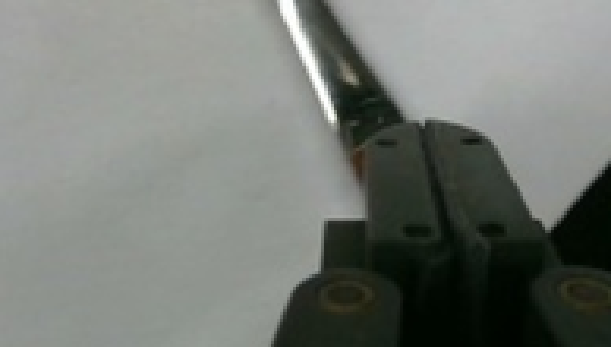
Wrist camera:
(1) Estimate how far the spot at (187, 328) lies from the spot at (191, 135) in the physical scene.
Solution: 3.6 centimeters
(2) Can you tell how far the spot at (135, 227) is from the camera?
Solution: 13.4 centimeters
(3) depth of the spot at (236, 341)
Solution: 13.6 centimeters
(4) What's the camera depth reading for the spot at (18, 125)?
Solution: 13.3 centimeters
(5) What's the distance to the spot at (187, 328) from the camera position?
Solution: 13.6 centimeters
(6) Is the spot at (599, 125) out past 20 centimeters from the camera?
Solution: no
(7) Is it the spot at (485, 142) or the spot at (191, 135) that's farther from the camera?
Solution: the spot at (191, 135)
